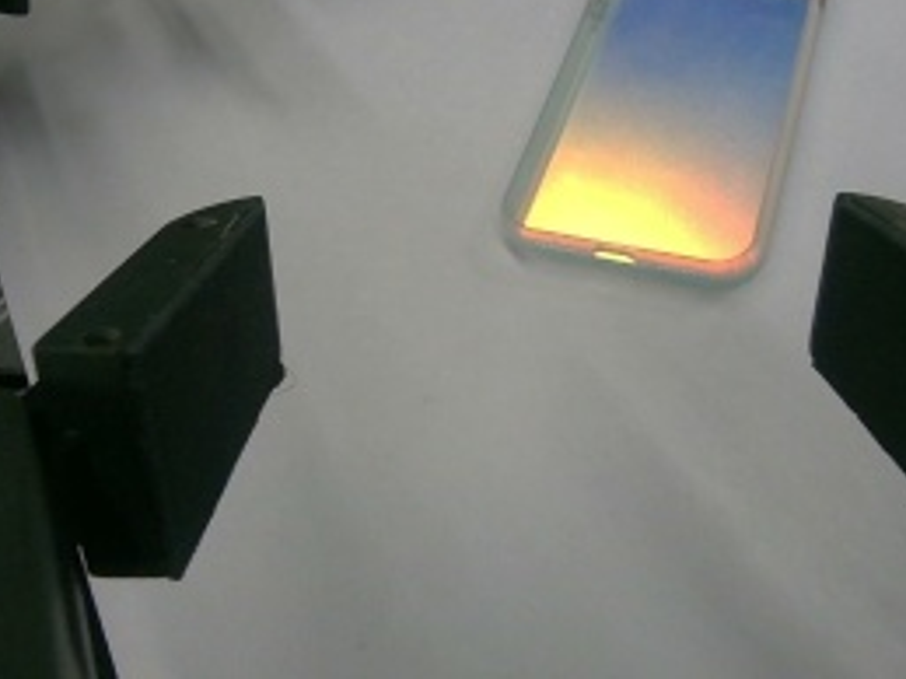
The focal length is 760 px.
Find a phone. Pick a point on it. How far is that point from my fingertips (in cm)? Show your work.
Where the fingertips would meet: at (552, 302), depth ≈ 11.2 cm
Phone: at (680, 85), depth ≈ 23.7 cm
Ahead = object depth − fingertip depth = 23.7 − 11.2 = 12.5 cm
Right of the fingertips ≈ 5.0 cm
Down from the fingertips ≈ -6.0 cm
Distance = √(ahead² + right² + down²) = √(12.5² + 5.0² + (-6.0)²) = 14.7 cm
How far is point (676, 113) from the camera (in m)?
0.232
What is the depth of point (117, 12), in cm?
36.0
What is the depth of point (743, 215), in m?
0.207
